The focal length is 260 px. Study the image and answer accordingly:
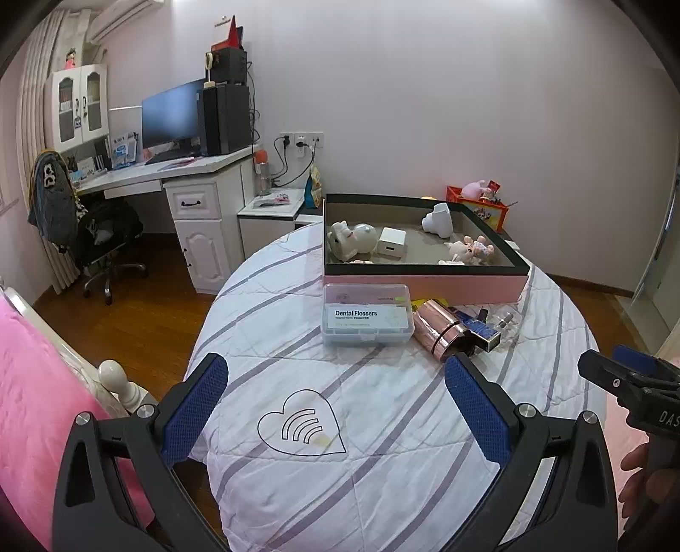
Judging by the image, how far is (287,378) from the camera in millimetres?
219

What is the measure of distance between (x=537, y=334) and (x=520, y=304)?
6.1 cm

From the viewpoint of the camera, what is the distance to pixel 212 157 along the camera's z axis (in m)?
1.047

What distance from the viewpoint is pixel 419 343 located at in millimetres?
258

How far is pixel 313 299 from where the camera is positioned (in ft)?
1.017

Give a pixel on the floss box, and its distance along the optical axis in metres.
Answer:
(367, 315), 0.245 metres

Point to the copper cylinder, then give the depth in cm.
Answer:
(436, 329), 23.4 cm

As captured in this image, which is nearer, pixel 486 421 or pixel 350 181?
pixel 486 421

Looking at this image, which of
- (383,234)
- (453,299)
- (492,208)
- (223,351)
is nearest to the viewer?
(223,351)

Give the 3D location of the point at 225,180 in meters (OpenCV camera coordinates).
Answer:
(-0.492, -0.449, 1.048)

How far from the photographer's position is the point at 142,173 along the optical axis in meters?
1.003

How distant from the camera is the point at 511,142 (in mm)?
1123

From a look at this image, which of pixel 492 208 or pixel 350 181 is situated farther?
pixel 350 181

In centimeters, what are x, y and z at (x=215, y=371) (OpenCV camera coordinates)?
(-4.8, 3.7, 9.3)

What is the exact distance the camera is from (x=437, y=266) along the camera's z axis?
278 mm

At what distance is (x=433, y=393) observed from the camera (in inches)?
8.23

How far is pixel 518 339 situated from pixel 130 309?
5.685ft

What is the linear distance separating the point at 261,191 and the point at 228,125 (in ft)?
1.459

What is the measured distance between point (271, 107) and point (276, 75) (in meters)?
0.199
